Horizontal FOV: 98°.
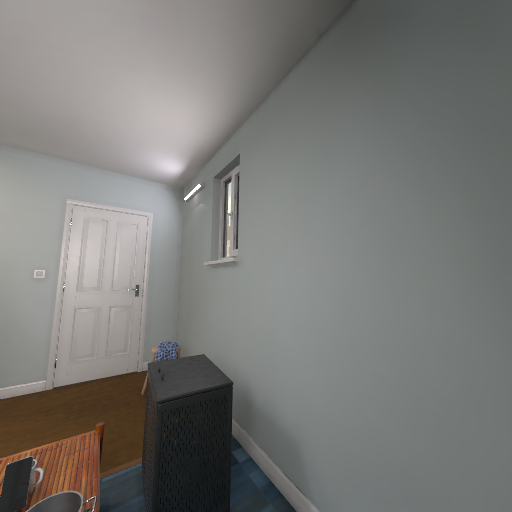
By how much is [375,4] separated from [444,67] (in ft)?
1.76

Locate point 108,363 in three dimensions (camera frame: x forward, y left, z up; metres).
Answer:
(2.604, 1.739, -1.267)

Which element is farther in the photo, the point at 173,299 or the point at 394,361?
the point at 173,299

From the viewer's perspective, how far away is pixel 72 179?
2.56 m

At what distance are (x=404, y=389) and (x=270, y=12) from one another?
5.889 ft

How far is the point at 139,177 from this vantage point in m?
2.95

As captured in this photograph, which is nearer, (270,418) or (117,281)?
(270,418)

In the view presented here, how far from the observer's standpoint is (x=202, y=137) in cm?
210.5

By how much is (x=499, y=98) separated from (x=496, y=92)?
0.074 ft

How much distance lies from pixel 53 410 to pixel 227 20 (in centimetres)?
314.6

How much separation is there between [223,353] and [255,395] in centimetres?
50.7

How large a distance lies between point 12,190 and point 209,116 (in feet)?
7.27

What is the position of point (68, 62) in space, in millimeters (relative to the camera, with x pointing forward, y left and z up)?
(1392, 1181, 1219)

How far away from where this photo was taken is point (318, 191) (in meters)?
1.17

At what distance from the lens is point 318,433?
1055mm

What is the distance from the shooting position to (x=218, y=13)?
1.13 m

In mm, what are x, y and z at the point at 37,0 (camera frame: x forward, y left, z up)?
(1083, 1071, 1253)

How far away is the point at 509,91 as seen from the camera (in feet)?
2.04

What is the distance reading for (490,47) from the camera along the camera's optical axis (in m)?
0.66

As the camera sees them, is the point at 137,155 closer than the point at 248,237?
No

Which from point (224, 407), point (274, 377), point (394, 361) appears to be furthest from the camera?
point (274, 377)

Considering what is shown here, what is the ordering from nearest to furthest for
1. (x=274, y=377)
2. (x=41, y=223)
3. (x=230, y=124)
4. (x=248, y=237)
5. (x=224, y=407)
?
(x=224, y=407) < (x=274, y=377) < (x=248, y=237) < (x=230, y=124) < (x=41, y=223)

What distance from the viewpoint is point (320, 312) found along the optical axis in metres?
1.10
